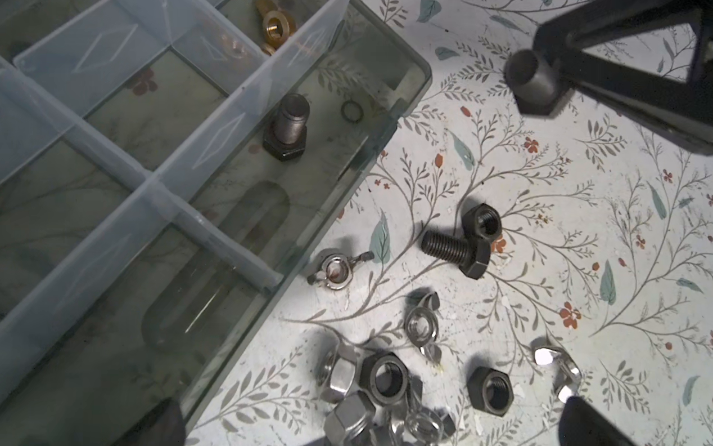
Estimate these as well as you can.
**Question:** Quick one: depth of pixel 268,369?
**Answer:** Around 19.9 centimetres

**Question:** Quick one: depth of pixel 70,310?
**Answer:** Around 15.8 centimetres

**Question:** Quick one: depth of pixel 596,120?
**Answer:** Around 33.2 centimetres

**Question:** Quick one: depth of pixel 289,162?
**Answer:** Around 22.6 centimetres

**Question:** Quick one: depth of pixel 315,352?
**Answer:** Around 20.9 centimetres

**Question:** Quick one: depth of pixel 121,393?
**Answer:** Around 17.7 centimetres

